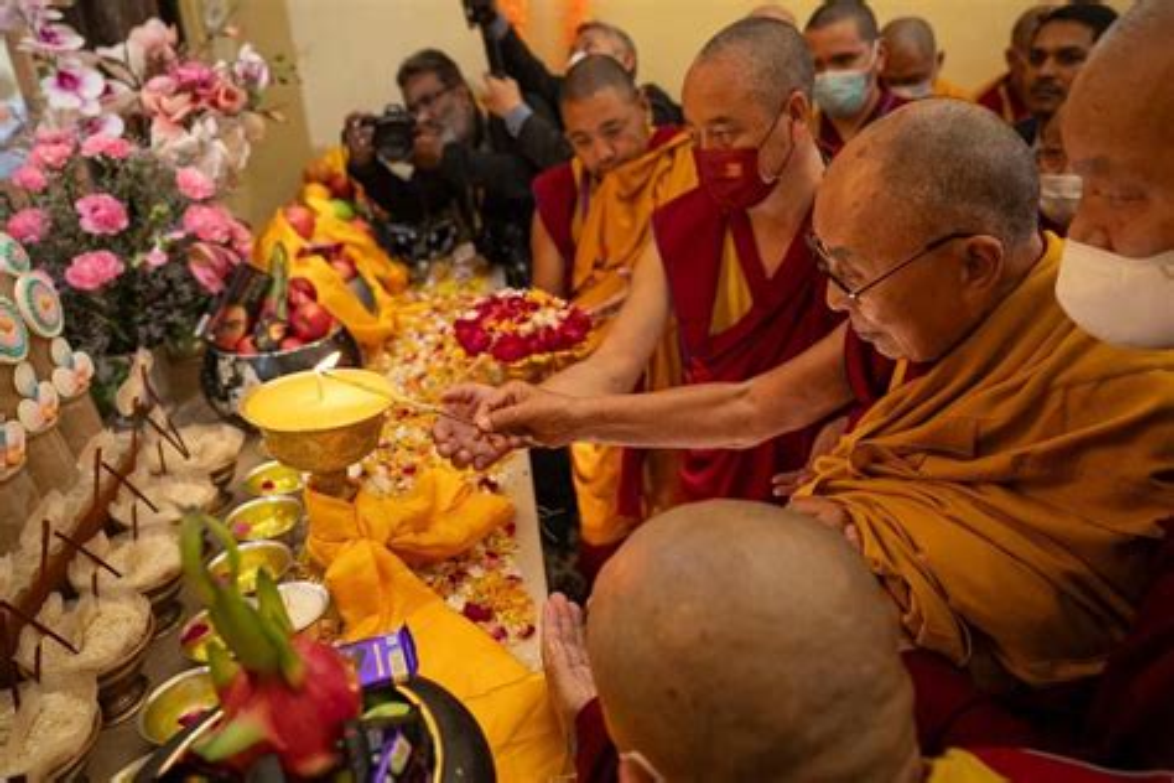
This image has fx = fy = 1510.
Operator: Give me the range from the camera to the candle holder.
(A) 2.7 meters
(B) 4.7 meters
(C) 1.6 meters
(D) 0.9 meters
Robot: C
Operator: is the candle holder thinner than 0.2 meters across
(A) No
(B) Yes
Robot: B
